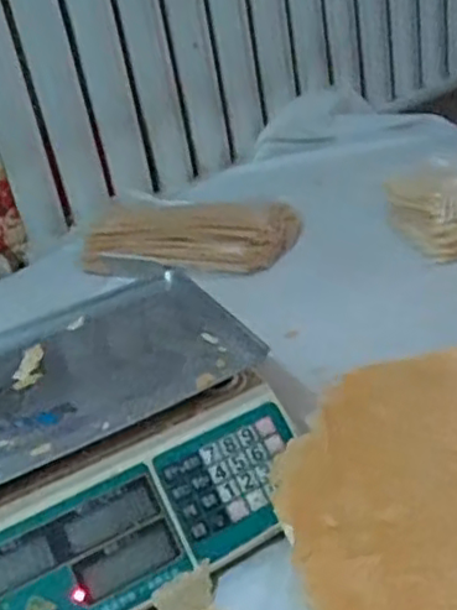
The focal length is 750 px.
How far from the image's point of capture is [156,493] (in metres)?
0.623

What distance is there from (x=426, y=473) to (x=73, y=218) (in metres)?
0.872

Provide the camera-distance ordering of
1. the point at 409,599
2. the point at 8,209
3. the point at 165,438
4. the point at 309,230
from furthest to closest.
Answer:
the point at 8,209 → the point at 309,230 → the point at 165,438 → the point at 409,599

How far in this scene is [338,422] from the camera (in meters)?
0.579

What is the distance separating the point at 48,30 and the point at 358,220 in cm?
54.0

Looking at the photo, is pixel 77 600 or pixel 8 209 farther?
pixel 8 209

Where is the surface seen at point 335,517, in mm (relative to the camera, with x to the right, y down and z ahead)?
(72, 143, 515)

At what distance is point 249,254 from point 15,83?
45.4 centimetres

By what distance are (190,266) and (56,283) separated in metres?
0.220

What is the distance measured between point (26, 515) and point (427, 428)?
1.030 feet

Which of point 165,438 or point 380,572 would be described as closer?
point 380,572

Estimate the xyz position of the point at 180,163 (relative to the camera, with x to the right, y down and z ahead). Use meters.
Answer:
(-0.083, -0.245, 1.286)

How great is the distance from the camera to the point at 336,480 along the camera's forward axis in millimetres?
531

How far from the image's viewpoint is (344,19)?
1367 mm

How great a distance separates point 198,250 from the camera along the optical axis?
102.9 cm

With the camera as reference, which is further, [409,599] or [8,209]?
[8,209]

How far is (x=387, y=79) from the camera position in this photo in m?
1.467

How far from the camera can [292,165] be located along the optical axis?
4.433 feet

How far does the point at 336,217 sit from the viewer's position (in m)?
1.121

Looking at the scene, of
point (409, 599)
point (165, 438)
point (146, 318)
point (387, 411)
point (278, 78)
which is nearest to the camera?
point (409, 599)

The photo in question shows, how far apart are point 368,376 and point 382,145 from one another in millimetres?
861

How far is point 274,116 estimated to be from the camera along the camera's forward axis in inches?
53.05

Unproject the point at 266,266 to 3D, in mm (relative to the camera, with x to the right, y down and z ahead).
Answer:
(52, -53, 1015)
